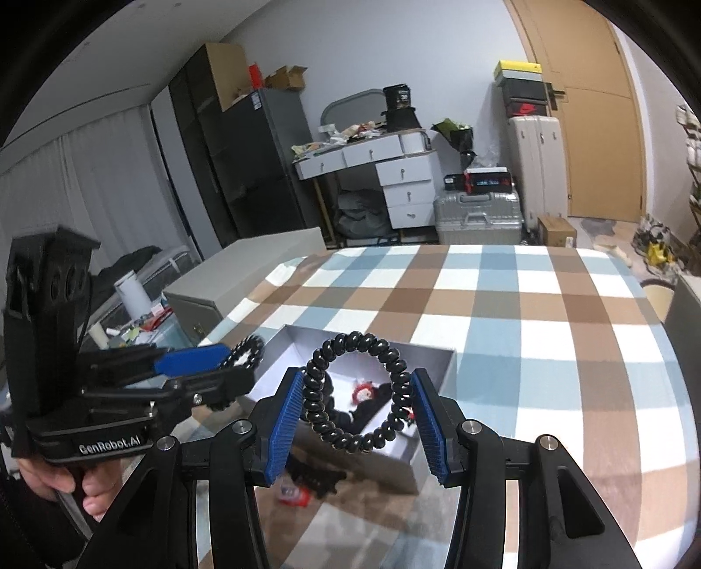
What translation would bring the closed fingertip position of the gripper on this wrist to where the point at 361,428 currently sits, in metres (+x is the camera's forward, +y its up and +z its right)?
(0.080, -0.067, 0.001)

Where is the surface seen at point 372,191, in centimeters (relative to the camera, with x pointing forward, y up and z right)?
(195.8, 87.3, 11.0)

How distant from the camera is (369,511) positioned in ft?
0.511

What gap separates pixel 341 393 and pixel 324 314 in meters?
0.166

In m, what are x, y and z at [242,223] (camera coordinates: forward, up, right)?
(2.385, 0.784, -1.134)

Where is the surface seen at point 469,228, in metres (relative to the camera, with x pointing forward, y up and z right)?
(1.274, 0.392, 0.570)

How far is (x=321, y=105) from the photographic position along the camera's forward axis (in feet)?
5.877

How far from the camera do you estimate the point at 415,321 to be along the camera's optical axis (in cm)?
33.6

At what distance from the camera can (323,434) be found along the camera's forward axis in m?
0.109

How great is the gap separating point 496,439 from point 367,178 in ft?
7.301

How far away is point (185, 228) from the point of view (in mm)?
2699

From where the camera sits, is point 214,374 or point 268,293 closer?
point 214,374

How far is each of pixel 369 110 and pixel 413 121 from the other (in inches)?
19.71

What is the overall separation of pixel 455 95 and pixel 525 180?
85.2 cm

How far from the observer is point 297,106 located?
1.793 m

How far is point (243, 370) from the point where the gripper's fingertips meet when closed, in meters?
0.070

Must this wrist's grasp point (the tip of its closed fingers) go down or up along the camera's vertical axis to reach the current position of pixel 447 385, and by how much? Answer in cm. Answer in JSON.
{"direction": "down", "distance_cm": 2.0}

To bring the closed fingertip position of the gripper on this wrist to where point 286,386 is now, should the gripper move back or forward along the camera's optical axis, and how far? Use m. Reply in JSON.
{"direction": "back", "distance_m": 0.028}

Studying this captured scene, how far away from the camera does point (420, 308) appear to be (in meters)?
0.354

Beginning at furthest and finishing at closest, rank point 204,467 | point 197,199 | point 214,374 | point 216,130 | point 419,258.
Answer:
point 197,199 → point 216,130 → point 419,258 → point 214,374 → point 204,467

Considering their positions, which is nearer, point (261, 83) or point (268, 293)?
point (268, 293)

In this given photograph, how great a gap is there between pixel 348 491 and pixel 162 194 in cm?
358.2

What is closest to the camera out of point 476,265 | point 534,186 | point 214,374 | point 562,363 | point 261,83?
point 214,374

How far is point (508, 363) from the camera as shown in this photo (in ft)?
0.775

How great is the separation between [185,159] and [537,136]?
10.169 ft

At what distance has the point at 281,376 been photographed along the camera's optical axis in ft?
0.917

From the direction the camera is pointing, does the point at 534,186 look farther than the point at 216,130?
No
